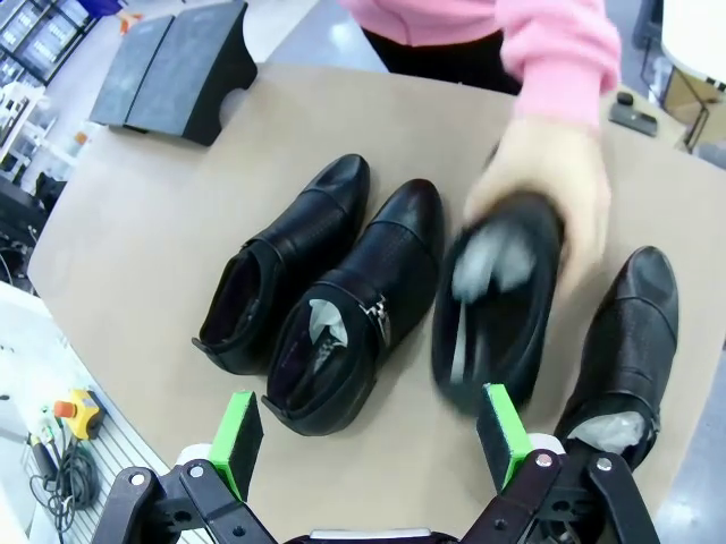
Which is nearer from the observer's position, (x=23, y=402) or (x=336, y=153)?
(x=336, y=153)

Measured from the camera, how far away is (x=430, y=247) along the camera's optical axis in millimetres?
383

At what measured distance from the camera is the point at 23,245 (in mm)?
2509

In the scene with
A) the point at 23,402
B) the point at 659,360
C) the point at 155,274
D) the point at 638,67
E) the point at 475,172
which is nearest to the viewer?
the point at 659,360

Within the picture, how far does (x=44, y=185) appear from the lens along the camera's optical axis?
8.128ft

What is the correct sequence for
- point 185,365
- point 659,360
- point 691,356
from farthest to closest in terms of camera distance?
1. point 185,365
2. point 691,356
3. point 659,360

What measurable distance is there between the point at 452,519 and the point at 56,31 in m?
6.354

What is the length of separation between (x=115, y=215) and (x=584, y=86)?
2.426 ft

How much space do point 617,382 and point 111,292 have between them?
0.685 meters

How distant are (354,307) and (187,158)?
1.538 feet

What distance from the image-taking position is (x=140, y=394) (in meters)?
0.497

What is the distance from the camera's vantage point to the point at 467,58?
70.7 cm

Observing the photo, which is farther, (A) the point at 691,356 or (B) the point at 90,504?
(B) the point at 90,504

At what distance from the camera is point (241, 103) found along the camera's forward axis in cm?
61.7

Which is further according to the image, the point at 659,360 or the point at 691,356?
the point at 691,356

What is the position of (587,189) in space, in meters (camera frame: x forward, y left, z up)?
(0.234, -0.144, 0.059)

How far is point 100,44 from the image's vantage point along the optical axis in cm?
352.3

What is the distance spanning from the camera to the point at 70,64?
3.820 meters

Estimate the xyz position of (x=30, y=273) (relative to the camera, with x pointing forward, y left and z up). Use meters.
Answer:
(0.745, 0.787, 0.017)

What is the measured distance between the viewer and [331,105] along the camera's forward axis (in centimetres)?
53.9

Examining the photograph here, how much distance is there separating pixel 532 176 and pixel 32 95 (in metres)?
3.541

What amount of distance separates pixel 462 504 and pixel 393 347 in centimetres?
16.1

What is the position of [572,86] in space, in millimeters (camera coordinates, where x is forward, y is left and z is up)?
(254, -155, 144)
